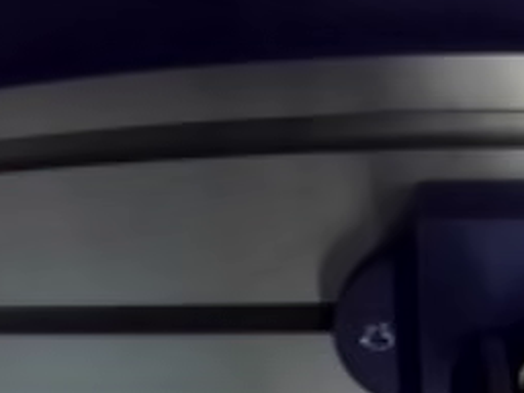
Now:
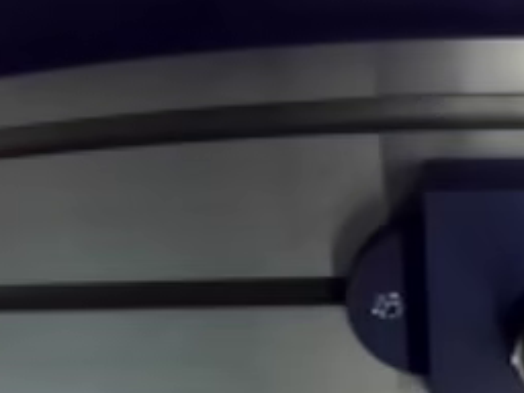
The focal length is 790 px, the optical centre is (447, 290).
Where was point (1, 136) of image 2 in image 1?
out of view
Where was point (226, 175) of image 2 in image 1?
[207, 195]
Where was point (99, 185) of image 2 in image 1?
[73, 205]
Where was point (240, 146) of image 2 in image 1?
[222, 165]
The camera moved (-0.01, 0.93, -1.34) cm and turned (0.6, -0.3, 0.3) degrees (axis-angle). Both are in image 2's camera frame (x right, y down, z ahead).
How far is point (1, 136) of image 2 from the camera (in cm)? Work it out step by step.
In image 1: out of view, so can't triangulate
Depth ~ 20.0 cm
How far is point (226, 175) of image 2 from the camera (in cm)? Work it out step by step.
In image 1: (207, 195)
Lens distortion: too large to triangulate
Depth ~ 20.3 cm
